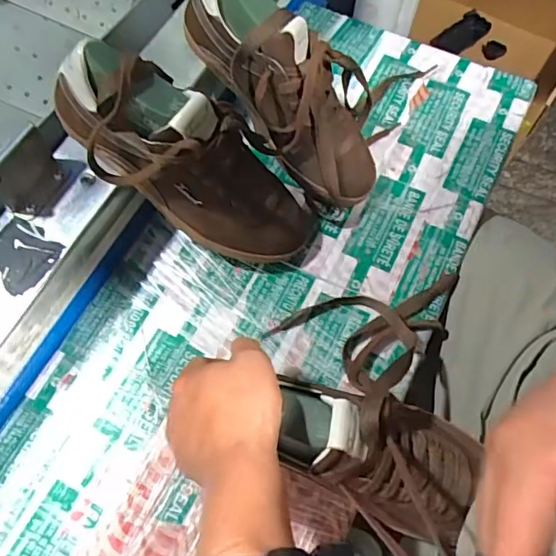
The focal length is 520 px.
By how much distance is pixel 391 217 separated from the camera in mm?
570

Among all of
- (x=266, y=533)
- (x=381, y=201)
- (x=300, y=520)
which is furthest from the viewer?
(x=381, y=201)

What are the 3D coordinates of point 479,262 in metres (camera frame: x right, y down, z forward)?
(0.204, -0.016, 0.530)

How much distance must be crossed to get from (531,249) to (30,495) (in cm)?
53.0

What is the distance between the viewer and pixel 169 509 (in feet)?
1.486

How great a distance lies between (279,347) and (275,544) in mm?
247

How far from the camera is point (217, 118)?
0.443 metres

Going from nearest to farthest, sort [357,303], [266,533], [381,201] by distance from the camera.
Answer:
[266,533], [357,303], [381,201]

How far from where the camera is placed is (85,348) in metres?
0.509

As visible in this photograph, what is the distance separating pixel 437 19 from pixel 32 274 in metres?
1.004

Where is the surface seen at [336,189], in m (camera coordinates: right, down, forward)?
(0.060, -0.091, 0.538)

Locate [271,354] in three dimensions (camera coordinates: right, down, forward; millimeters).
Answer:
(-6, 74, 510)

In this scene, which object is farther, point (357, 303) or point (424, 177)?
point (424, 177)

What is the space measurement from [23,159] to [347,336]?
0.354m

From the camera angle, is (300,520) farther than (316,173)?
No

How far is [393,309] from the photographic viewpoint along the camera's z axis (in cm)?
52.0

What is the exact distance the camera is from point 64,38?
62.3 cm

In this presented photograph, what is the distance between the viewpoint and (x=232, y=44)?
1.637ft

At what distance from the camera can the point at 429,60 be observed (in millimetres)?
658

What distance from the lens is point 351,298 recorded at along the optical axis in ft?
1.692

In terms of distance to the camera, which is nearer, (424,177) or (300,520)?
(300,520)

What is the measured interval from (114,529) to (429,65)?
61.9cm

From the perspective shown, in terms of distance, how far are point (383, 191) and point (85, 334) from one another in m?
0.351
